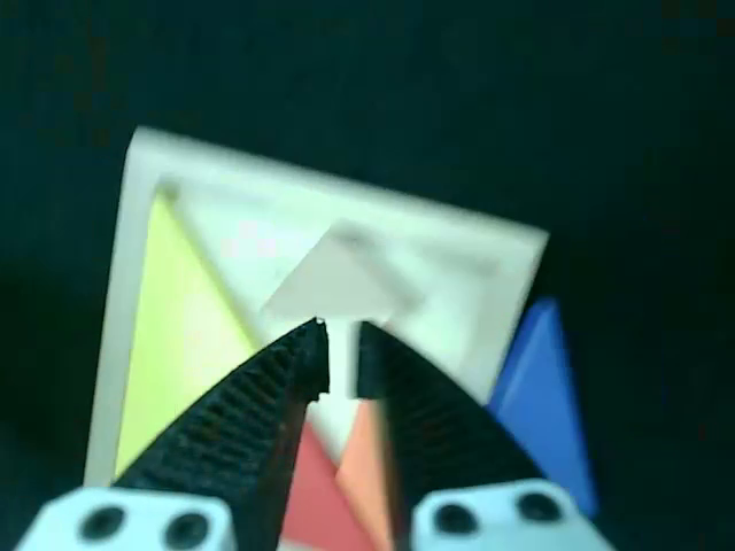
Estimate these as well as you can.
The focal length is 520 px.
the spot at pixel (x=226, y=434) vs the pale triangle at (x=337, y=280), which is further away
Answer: pale triangle at (x=337, y=280)
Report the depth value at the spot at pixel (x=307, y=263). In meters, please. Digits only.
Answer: 0.162
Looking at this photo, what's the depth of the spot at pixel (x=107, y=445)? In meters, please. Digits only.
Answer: 0.178
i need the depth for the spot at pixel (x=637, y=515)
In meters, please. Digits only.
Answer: 0.162
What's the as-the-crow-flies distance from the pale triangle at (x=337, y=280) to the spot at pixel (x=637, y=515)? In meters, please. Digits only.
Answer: 0.119
